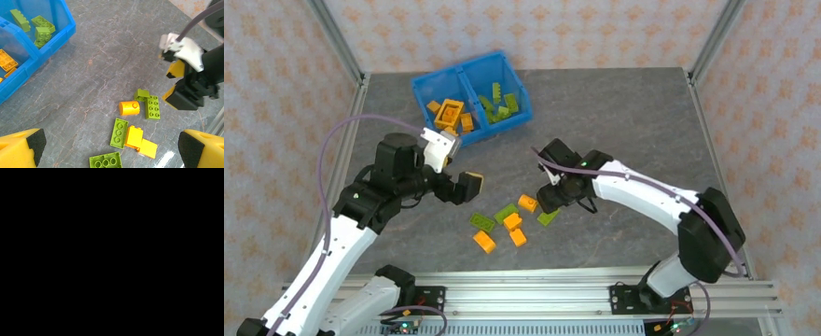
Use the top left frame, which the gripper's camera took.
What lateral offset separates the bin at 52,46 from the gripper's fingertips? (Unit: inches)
left: 6.0 inches

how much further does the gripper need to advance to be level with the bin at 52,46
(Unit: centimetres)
29.0 centimetres

